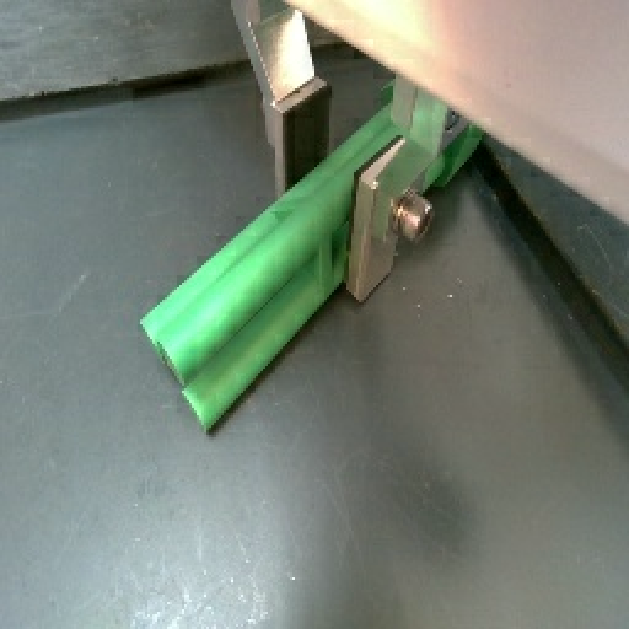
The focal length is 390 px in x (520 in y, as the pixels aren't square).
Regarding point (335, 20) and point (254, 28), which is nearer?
point (335, 20)

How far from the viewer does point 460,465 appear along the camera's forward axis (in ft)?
0.379

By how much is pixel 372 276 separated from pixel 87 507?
0.341 feet

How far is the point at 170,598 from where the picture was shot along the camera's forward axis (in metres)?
0.098

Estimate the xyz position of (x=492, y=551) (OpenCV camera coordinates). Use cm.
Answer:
(5.1, 4.8, 10.5)

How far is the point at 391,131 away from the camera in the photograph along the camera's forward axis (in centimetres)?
13.9

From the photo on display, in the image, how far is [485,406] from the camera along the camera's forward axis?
124 millimetres

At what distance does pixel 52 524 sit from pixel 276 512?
0.062 m

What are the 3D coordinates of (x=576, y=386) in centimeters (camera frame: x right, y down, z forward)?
(9.0, 1.8, 12.8)

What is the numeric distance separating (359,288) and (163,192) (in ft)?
0.304

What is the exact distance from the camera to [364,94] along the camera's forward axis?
0.203 metres

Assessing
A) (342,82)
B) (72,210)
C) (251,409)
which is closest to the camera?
(251,409)

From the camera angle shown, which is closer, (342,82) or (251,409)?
(251,409)

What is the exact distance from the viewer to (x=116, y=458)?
11.4cm

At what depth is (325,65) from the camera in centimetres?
21.5

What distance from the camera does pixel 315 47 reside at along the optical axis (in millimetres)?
209

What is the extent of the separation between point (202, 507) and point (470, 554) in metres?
0.075

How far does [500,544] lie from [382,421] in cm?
4.1

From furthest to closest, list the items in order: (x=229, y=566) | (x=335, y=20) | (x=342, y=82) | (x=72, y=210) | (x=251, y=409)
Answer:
(x=342, y=82) > (x=72, y=210) > (x=251, y=409) > (x=229, y=566) > (x=335, y=20)

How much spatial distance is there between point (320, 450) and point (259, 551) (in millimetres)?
28

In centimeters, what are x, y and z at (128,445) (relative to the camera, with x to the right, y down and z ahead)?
(-5.4, 2.9, 11.6)

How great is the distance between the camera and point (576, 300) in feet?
0.459

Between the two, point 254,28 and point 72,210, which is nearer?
point 254,28
